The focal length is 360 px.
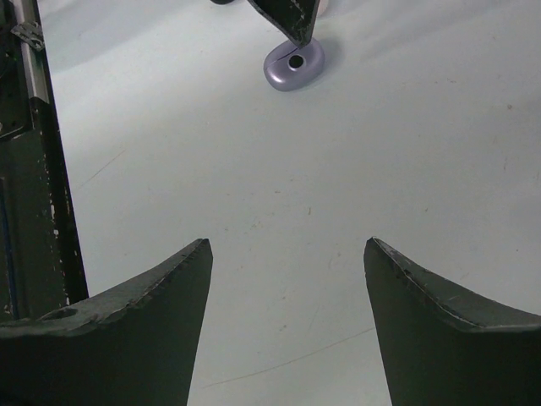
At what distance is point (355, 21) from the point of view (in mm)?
383

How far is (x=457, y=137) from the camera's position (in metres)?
0.333

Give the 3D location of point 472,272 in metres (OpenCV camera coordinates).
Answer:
(0.175, 0.061, 0.306)

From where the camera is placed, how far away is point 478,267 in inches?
12.02

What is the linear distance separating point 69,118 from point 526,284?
19.69 inches

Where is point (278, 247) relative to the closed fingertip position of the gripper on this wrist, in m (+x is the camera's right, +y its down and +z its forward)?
(0.001, 0.024, 0.198)

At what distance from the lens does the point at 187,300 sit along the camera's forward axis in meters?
0.114

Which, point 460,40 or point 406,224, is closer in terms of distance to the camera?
point 406,224

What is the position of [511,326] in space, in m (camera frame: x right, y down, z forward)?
(0.040, 0.021, 0.058)

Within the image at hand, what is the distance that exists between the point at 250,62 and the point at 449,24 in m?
0.209

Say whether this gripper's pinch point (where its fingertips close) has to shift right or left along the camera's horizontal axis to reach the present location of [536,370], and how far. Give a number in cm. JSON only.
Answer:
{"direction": "right", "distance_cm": 3.1}

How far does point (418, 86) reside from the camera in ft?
1.155

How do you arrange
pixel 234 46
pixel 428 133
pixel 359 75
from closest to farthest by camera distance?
pixel 428 133 → pixel 359 75 → pixel 234 46

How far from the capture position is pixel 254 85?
39.1cm

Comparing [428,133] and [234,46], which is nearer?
[428,133]

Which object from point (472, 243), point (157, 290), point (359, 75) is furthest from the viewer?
point (359, 75)

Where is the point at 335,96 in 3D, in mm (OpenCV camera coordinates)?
(66, -109, 368)

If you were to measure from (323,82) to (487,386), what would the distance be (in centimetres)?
35.2

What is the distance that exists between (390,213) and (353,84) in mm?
138

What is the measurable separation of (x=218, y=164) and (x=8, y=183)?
250 mm

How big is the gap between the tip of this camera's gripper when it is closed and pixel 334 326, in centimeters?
20.1

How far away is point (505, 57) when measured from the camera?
34.0 centimetres

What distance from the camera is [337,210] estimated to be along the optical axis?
0.342 meters

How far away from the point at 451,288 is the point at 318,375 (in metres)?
0.259

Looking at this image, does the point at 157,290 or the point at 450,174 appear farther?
the point at 450,174

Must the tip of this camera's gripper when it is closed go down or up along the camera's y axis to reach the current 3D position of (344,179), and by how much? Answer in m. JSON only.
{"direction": "up", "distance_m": 0.040}

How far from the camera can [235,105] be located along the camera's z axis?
390mm
